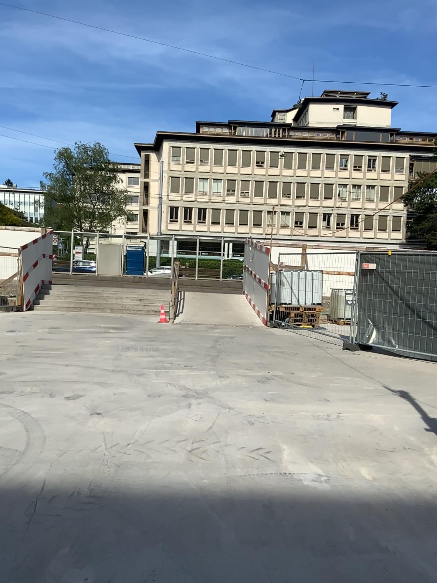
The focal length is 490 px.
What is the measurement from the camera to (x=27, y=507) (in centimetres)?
307

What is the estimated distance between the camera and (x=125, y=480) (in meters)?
3.52

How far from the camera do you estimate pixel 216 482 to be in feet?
11.7

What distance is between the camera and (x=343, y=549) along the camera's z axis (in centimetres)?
283

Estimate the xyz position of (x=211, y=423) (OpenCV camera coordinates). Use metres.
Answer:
(-0.06, 1.37, 4.81)

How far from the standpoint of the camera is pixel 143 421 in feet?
15.7

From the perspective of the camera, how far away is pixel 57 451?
3.98 metres

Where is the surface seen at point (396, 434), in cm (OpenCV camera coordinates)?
(175, 147, 475)

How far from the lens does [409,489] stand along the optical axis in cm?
359

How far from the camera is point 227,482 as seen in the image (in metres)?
3.58

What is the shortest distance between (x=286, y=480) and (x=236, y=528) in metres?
0.78

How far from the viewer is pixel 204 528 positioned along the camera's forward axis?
298 centimetres

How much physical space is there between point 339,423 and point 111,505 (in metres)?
2.67

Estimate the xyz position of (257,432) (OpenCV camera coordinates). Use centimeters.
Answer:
(38, 141, 464)
